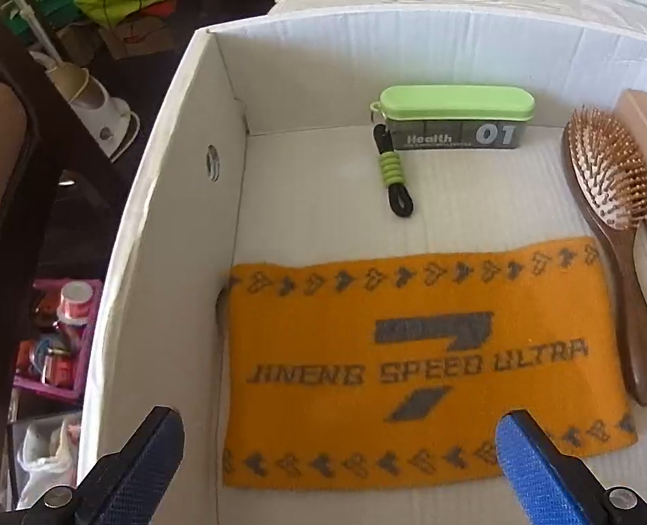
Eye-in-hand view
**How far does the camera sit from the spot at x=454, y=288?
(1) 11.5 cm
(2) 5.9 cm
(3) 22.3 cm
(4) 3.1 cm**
(3) 22.3 cm

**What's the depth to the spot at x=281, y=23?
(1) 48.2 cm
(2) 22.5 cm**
(2) 22.5 cm

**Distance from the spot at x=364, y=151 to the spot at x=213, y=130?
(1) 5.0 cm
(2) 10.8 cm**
(2) 10.8 cm

